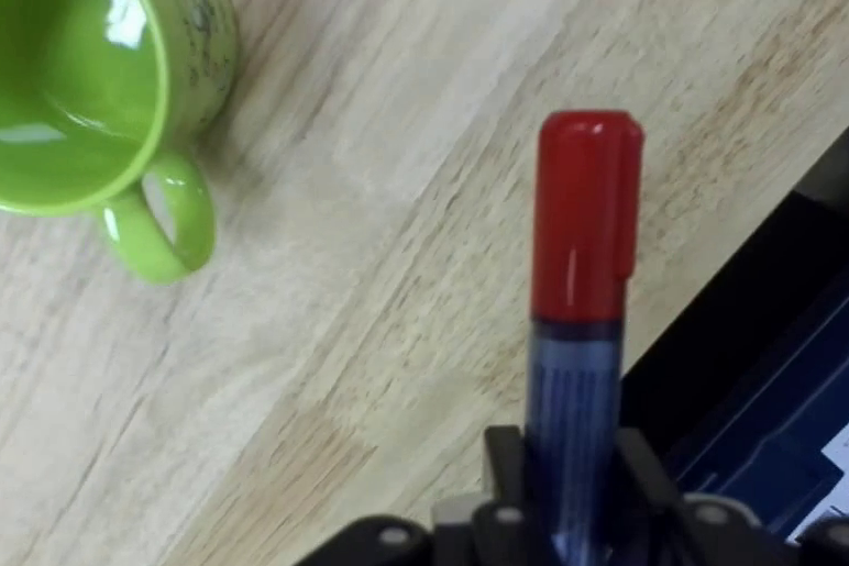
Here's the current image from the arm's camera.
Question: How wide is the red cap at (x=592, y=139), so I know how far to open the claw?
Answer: Around 18mm, I'd say.

